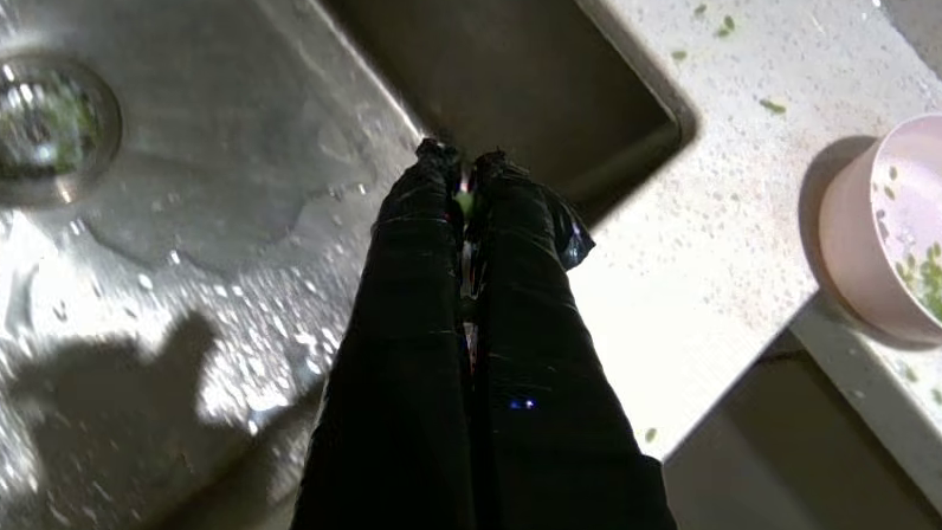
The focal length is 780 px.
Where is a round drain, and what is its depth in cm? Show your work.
Pixel: (30, 122)
Edge pixels: (30, 56), (30, 205)
Size in pixels = 205 - 56 = 149 px
True size ~ 10.6 cm
Depth = focal length * true size / size in pixels = 780 * 10.6 / 149 = 55.5 cm
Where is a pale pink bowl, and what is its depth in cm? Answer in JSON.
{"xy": [940, 169], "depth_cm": 41.4}
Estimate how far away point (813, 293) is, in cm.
40.8
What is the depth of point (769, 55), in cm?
43.5
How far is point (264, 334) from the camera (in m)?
0.531
